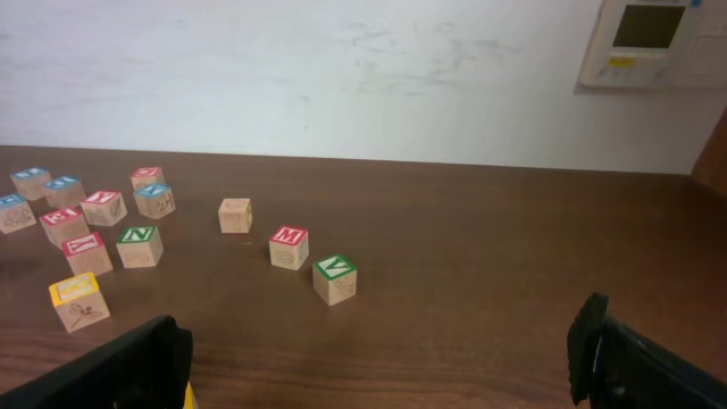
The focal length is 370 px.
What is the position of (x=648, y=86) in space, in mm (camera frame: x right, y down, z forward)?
(436, -177, 552)

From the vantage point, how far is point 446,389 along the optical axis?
0.881ft

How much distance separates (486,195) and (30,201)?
614 millimetres

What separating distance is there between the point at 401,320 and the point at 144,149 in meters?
0.548

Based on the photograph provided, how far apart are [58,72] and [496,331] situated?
2.330 ft

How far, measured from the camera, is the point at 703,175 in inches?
24.20

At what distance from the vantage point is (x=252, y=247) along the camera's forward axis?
40.7 cm

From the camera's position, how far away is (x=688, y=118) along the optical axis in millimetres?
587

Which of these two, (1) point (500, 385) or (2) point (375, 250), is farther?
(2) point (375, 250)

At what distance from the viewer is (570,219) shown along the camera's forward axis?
49.0 centimetres

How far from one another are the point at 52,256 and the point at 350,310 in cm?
31.8

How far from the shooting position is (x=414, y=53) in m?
0.543

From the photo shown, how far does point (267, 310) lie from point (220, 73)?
400 millimetres

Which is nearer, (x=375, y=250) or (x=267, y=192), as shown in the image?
(x=375, y=250)

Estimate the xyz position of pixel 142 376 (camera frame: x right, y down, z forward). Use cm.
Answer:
(-4.5, 3.6, 7.5)

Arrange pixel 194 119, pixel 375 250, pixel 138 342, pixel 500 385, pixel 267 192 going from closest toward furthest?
pixel 138 342 → pixel 500 385 → pixel 375 250 → pixel 267 192 → pixel 194 119

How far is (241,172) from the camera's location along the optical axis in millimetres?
572

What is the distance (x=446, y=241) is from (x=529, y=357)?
6.43 inches

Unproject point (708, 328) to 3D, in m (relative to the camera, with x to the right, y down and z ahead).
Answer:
(0.317, 0.114, 0.333)

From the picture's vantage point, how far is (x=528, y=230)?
463mm

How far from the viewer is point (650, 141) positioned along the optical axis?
60.8cm

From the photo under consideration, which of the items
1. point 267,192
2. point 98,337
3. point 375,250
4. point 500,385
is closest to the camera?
point 500,385
